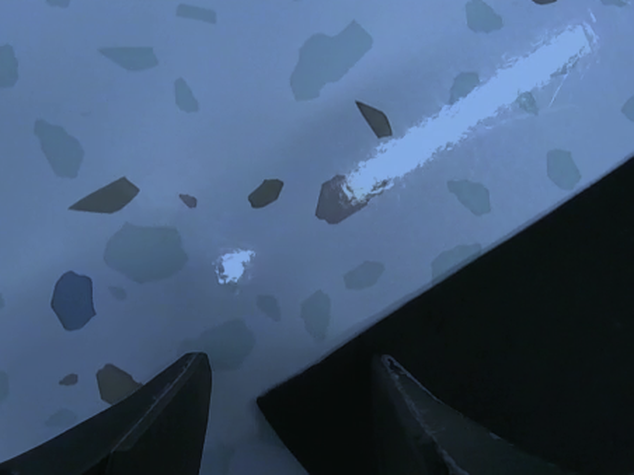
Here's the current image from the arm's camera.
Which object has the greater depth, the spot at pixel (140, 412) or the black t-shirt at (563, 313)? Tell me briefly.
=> The black t-shirt at (563, 313) is farther.
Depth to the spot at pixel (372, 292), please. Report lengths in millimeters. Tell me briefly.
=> 153 mm, roughly.
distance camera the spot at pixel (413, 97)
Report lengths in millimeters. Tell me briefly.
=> Maybe 153 mm.
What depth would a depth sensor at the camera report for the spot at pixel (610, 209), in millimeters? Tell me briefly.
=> I'd estimate 155 mm.
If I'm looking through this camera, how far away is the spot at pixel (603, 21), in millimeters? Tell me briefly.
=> Maybe 156 mm.
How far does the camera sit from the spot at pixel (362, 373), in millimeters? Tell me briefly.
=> 151 mm from the camera.
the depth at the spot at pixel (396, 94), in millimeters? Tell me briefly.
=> Estimated at 153 mm.
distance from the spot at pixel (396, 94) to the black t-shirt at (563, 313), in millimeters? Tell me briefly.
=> About 78 mm apart.
